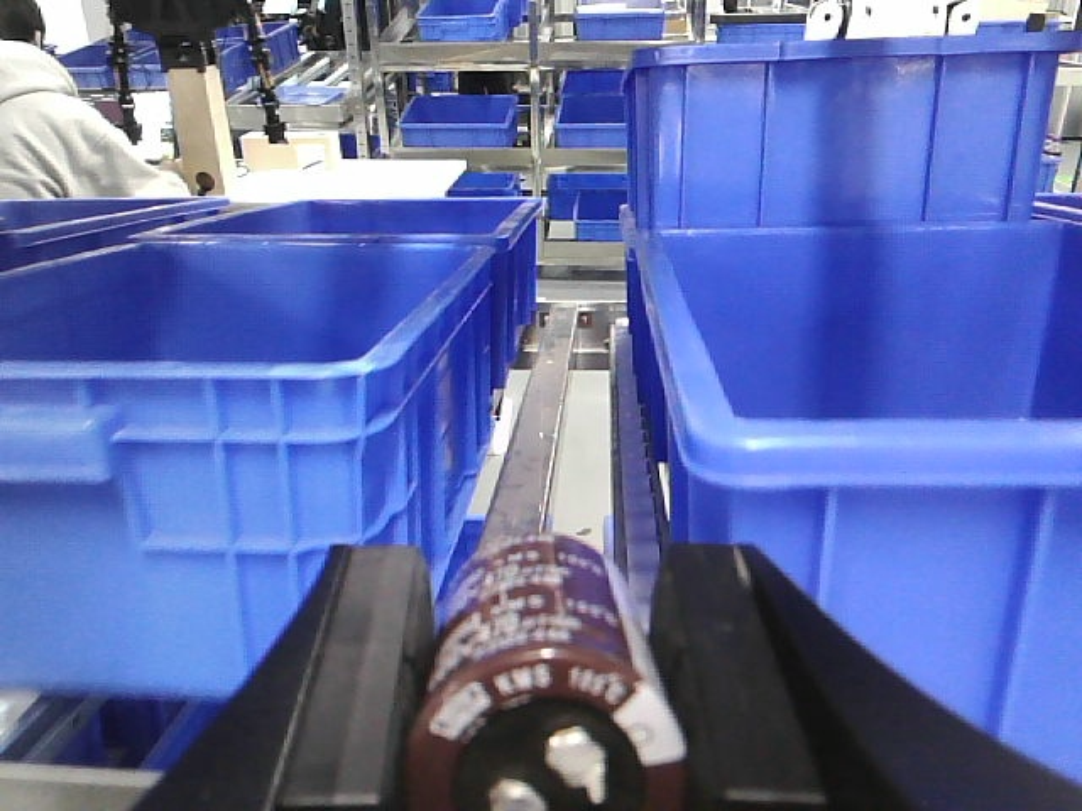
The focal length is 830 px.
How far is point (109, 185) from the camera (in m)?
1.626
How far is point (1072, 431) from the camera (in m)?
0.250
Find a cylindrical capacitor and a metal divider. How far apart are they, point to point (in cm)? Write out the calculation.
Cylindrical capacitor: at (545, 686), depth ≈ 9.0 cm
Metal divider: at (560, 406), depth ≈ 75.0 cm
Gap in the image plane ≈ 2.3 cm
Depth gap = 75.0 - 9.0 = 66.0 cm
Straight-line distance = √(gap in the image plane² + depth gap²) = √(2.3² + 66.0²) = 66.0 cm
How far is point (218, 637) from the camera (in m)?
0.362
